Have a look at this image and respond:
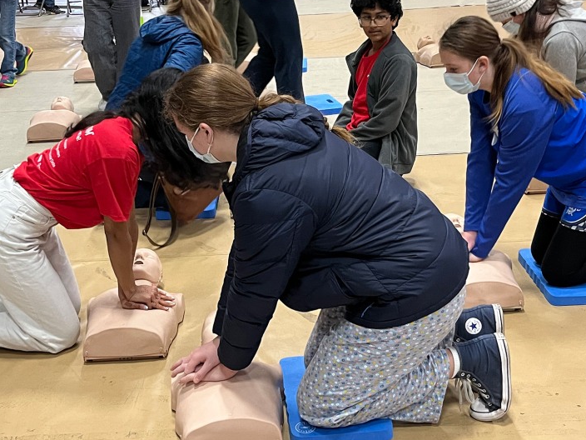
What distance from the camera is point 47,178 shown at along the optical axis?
2217mm

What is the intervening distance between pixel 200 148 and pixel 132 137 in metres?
0.46

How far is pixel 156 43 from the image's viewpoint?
3174 millimetres

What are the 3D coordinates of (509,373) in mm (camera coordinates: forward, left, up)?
(2027, -597, -423)

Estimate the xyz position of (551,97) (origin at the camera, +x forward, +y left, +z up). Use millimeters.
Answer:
(2360, -827, 391)

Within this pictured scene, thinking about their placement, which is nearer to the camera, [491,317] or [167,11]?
[491,317]

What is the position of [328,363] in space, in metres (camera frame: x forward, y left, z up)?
(1.89, -0.09, -0.37)

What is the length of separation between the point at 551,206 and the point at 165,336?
4.91 ft

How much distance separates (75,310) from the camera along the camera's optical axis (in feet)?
8.14

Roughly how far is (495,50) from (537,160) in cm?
38

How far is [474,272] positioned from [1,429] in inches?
63.6

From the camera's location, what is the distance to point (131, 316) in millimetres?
2346

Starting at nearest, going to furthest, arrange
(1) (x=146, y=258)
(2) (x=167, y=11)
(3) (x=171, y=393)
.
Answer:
(3) (x=171, y=393) → (1) (x=146, y=258) → (2) (x=167, y=11)

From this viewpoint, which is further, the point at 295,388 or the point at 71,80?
the point at 71,80

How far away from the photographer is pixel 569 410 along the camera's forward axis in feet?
6.90

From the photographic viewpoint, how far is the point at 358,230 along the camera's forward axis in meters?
1.71

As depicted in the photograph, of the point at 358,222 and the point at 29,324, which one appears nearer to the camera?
the point at 358,222

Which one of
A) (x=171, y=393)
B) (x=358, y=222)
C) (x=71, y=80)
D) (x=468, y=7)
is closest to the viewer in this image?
(x=358, y=222)

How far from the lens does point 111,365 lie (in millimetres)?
2336

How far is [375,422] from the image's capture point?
1.98 meters

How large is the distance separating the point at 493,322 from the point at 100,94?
4008 millimetres

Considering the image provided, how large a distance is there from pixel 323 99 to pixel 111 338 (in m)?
2.88

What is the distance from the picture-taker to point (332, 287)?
1.75 m
